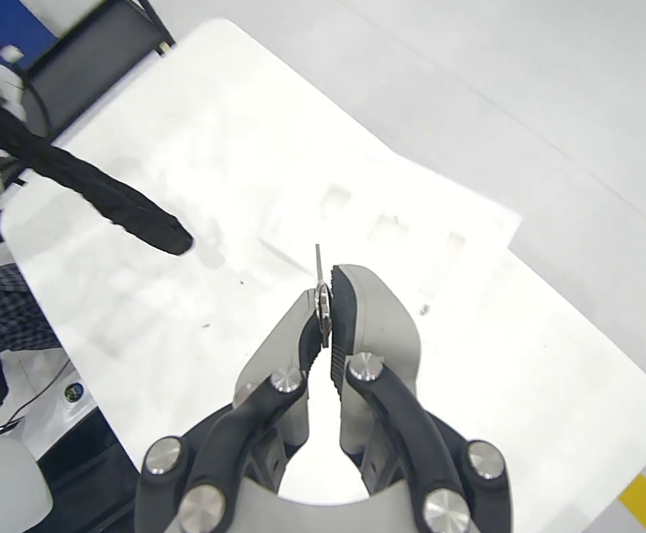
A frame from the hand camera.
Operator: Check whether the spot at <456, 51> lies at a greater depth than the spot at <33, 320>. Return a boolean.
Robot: true
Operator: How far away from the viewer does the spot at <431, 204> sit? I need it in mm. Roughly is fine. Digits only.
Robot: 444
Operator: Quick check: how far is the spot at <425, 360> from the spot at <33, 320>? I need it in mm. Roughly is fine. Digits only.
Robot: 887
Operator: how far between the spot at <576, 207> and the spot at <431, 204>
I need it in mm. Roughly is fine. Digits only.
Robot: 899
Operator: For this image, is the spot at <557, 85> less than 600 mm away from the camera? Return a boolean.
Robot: false
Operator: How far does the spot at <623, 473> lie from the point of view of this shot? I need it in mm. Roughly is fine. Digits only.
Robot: 341
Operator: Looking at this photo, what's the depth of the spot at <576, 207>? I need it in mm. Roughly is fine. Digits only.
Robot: 1016
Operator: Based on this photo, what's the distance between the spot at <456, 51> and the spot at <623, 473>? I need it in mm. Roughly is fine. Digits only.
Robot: 1457
